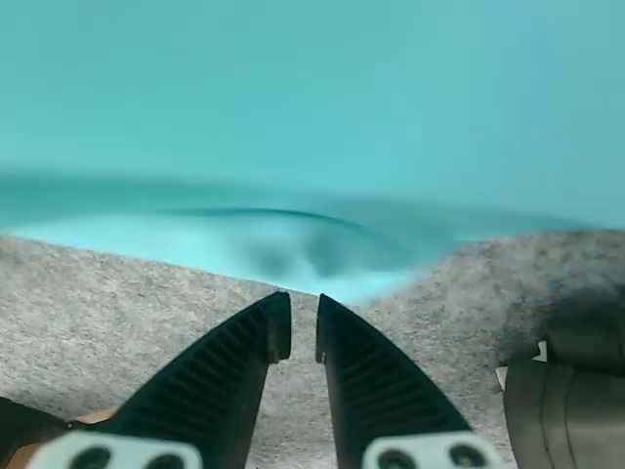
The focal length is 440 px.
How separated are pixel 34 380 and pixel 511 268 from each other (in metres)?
0.25

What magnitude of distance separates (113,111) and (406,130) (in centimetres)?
8.2

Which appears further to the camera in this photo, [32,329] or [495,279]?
[32,329]

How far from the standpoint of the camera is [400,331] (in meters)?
0.18

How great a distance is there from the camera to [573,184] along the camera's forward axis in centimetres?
12.9

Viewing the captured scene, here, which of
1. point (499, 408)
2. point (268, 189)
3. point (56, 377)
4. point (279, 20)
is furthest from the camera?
point (56, 377)

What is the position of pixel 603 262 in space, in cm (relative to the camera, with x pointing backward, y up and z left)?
(-14.4, -0.9, -9.2)

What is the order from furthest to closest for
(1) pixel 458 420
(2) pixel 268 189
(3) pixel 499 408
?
(3) pixel 499 408 → (2) pixel 268 189 → (1) pixel 458 420

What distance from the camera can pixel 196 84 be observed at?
117 mm

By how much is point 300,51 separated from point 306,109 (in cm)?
1.5

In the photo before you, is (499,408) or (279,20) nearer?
(279,20)

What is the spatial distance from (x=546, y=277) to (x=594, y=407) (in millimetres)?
42

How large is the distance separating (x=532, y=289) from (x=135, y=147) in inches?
5.48

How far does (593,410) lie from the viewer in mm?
129

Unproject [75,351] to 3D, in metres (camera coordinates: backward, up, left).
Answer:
(-0.216, -0.057, 0.120)

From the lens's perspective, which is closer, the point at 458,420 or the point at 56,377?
the point at 458,420

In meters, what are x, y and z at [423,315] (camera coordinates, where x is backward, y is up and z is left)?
(-0.170, -0.031, -0.039)

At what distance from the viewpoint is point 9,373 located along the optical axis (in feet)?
0.78

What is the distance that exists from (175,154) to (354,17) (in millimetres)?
64

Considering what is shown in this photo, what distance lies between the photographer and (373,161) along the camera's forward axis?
12.5 centimetres

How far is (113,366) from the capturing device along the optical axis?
0.22 m

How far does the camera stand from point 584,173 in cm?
12.7

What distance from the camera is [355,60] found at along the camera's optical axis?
109 millimetres
